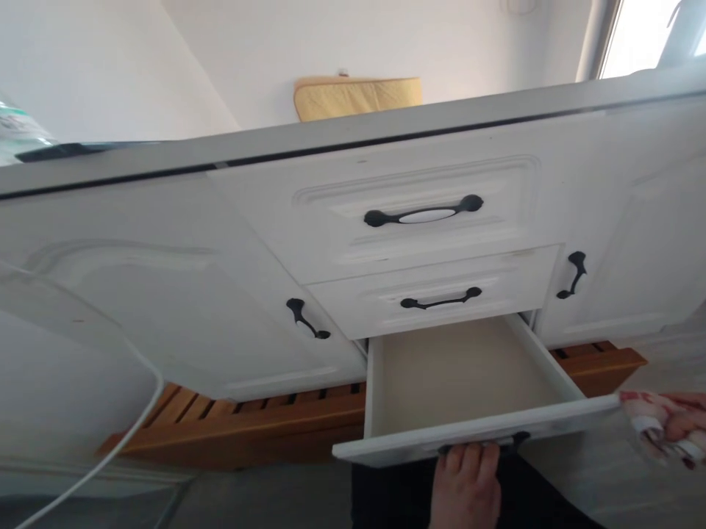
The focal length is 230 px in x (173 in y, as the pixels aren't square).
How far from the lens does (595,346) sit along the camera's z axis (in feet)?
1.602

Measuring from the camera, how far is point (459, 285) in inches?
13.62

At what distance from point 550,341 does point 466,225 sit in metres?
0.525

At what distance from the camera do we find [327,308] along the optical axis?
0.417 metres

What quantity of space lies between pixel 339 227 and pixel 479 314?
34.3 centimetres

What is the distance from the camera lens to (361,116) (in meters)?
0.201

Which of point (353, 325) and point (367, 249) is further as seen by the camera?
point (353, 325)

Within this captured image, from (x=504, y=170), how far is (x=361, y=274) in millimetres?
249

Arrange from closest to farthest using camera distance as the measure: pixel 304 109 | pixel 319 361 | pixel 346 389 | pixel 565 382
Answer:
pixel 565 382, pixel 319 361, pixel 346 389, pixel 304 109

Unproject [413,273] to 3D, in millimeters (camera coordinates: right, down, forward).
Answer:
(89, 18, 330)

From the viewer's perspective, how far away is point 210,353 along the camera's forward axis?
54.9 cm

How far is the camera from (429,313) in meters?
0.406

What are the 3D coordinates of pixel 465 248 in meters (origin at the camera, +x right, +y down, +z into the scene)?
(0.150, -0.028, 0.282)

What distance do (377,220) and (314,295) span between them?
0.203 m

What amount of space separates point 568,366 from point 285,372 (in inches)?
26.71

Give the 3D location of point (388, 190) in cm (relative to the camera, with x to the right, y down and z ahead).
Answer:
(3.7, -10.5, 24.1)

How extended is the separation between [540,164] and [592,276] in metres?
0.319

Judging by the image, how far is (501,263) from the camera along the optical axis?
306 millimetres

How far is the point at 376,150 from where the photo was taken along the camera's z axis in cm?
21.6

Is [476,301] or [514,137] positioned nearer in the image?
[514,137]

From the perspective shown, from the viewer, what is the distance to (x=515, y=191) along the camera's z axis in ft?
0.727

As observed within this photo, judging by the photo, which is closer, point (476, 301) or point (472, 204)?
point (472, 204)

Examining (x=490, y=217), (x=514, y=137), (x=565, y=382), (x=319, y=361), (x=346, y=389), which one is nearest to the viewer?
(x=514, y=137)
